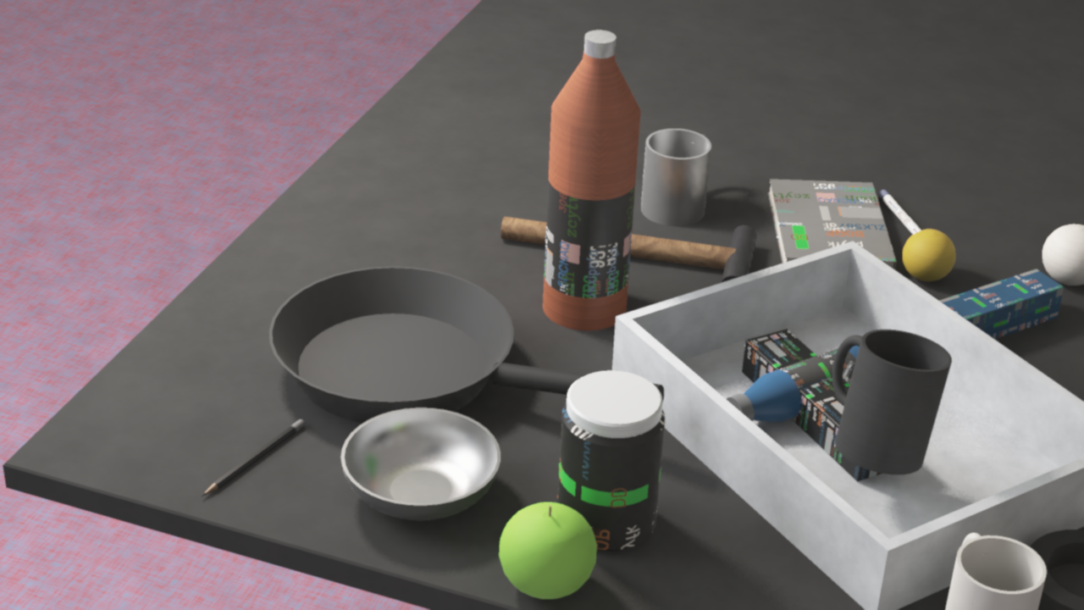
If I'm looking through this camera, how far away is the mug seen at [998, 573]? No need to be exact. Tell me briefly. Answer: That's 1.5m.
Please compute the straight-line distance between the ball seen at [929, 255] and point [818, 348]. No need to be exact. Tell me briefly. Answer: Just about 0.2m.
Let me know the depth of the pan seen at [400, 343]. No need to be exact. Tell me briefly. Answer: Roughly 1.9m from the viewpoint.
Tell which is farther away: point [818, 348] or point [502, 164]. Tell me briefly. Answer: Point [502, 164], it's more distant.
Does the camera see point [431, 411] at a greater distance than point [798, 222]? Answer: no
